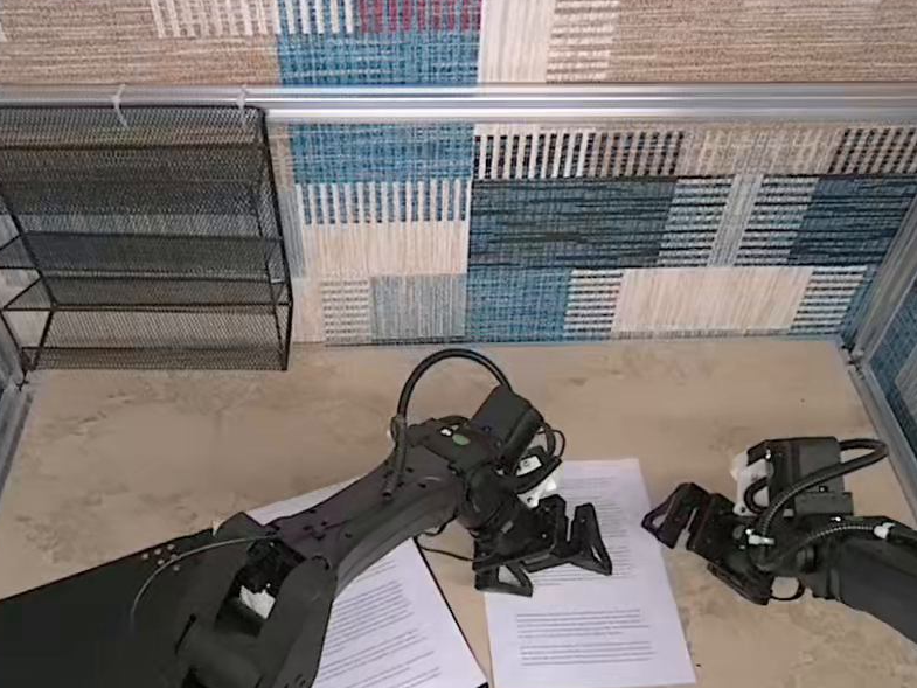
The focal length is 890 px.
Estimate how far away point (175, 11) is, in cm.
89.9
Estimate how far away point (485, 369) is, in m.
0.94
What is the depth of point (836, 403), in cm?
117.0
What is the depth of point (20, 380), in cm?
124.6
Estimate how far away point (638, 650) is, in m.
0.95
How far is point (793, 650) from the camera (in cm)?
94.8
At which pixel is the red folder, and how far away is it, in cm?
(68, 654), 73.1 cm
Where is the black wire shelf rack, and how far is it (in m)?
(106, 237), 1.123 m
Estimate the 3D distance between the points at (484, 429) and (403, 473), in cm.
14.1
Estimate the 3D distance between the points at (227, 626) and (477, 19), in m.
0.67
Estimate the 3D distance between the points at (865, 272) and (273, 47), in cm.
82.0
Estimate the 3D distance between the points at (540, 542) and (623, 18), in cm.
54.6
